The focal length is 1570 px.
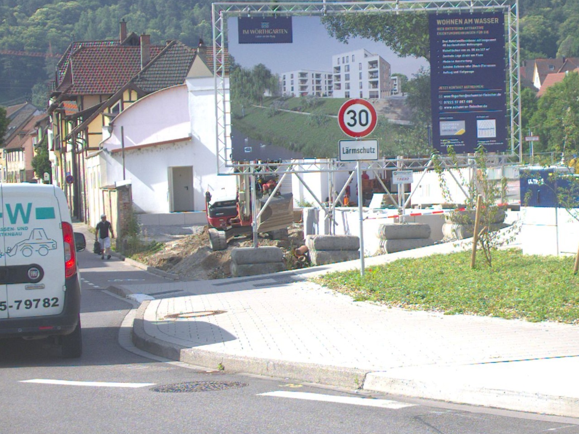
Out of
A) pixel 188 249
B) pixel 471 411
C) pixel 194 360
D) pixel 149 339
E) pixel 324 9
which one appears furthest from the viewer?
pixel 188 249

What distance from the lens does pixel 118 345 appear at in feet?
56.4

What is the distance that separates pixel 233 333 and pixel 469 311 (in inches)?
96.6

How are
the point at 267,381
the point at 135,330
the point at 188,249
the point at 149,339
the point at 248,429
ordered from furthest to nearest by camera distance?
the point at 188,249
the point at 135,330
the point at 149,339
the point at 267,381
the point at 248,429

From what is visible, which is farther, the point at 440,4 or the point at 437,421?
the point at 440,4

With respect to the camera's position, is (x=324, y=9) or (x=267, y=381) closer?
(x=267, y=381)

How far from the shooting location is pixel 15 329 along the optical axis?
1535 cm

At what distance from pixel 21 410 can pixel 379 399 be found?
103 inches

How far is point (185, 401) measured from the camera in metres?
11.8

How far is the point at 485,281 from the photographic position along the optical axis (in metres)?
19.0

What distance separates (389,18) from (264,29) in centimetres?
268

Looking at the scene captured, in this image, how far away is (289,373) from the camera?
13501 mm

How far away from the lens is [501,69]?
110 feet

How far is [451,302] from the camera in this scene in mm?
16876

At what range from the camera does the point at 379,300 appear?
18.2 meters

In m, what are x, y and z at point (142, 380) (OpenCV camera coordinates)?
(-1.26, 1.40, 13.46)

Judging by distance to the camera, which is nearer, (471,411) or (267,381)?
(471,411)

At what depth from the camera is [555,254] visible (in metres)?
22.8

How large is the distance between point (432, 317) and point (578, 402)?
17.7 feet

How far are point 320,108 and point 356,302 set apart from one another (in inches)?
603

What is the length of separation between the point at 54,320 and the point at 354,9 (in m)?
18.7

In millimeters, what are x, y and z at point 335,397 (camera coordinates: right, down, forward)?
(346, 1354, 11811)

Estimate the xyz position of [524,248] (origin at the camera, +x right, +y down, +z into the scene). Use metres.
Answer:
(3.76, 0.50, 24.98)
